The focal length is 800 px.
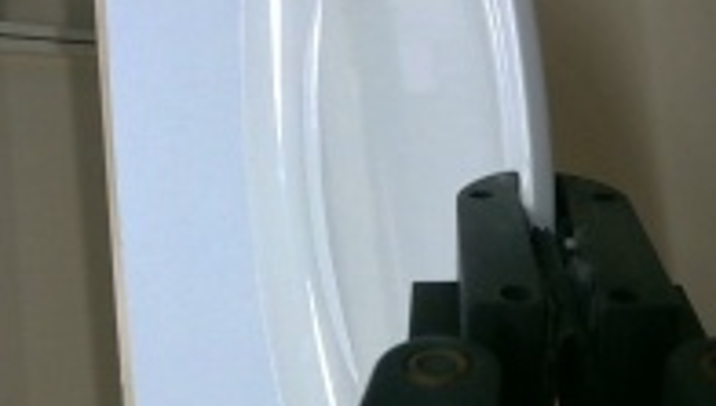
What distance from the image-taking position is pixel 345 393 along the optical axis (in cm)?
23.6

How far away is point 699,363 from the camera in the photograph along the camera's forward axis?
0.229ft

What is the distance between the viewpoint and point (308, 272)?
0.253 metres

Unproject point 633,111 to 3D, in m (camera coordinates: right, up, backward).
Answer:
(0.072, 0.024, -0.199)

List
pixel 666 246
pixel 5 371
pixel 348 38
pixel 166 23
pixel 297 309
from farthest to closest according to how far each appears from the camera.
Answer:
1. pixel 5 371
2. pixel 166 23
3. pixel 297 309
4. pixel 348 38
5. pixel 666 246

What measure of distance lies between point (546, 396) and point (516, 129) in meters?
0.042

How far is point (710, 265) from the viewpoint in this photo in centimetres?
18.0

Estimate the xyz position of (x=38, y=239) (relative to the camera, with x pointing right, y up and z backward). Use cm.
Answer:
(-60.9, -7.0, -163.6)

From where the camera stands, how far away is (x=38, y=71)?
1.670 meters

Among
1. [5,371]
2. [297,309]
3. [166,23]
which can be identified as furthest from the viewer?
[5,371]

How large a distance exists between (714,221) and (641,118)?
0.034 metres

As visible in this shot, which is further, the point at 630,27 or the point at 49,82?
the point at 49,82

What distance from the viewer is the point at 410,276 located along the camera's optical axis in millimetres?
204

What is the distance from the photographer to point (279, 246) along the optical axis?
0.263 meters

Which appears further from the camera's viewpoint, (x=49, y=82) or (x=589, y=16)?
(x=49, y=82)

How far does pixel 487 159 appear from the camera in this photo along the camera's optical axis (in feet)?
0.561

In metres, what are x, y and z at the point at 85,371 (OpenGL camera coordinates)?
(-0.524, -0.329, -1.649)

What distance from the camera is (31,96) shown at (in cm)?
165.8

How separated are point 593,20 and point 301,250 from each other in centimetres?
11.4

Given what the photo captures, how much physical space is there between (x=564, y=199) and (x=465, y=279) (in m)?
0.037

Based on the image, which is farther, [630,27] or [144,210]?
[144,210]

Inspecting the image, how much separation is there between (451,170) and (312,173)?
0.240 feet

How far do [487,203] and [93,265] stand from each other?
1666 millimetres
